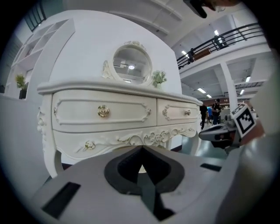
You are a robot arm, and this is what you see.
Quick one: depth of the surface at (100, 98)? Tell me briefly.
The depth at the surface at (100, 98) is 173 mm.

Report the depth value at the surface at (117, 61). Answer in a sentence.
The camera is separated from the surface at (117, 61) by 583 mm.

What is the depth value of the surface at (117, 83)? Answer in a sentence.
Relative to the camera, the surface at (117, 83) sits at a depth of 182 mm.

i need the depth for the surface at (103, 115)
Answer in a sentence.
Seen from the camera, the surface at (103, 115) lies at a depth of 168 mm.

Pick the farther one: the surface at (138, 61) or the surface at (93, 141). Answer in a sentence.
Of the surface at (138, 61) and the surface at (93, 141), the camera is farther from the surface at (138, 61).

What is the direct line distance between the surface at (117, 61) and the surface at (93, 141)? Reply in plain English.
Straight-line distance, the surface at (117, 61) to the surface at (93, 141): 768 mm.

